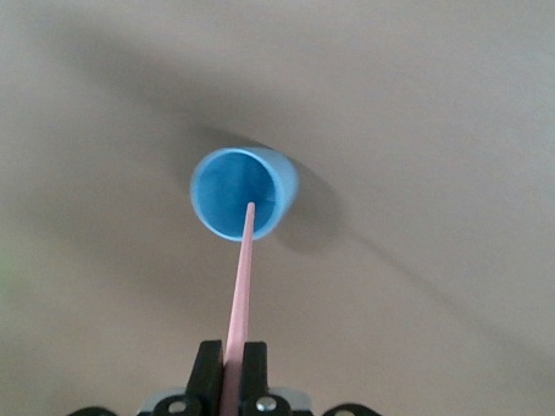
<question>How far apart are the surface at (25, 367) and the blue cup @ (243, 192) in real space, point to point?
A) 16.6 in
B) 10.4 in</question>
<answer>A</answer>
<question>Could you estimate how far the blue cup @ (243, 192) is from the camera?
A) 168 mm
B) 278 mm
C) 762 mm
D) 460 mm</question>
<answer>D</answer>
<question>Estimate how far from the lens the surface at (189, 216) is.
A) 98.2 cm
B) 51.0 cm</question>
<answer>B</answer>
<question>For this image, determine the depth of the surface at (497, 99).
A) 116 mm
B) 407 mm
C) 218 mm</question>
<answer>B</answer>
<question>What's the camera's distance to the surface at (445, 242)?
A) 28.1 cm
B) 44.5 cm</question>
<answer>B</answer>
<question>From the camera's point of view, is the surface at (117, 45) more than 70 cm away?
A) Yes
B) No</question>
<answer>B</answer>
